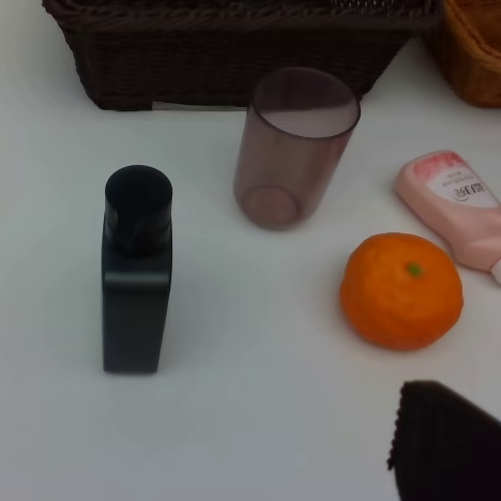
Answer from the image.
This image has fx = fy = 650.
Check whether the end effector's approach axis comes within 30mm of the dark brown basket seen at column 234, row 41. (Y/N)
N
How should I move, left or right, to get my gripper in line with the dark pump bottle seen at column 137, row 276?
left
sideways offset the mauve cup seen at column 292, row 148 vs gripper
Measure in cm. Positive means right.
7.5
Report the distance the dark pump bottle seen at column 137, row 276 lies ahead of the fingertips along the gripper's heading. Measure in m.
0.165
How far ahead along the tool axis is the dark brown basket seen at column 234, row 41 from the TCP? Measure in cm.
38.7
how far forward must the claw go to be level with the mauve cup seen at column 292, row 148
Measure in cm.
27.8
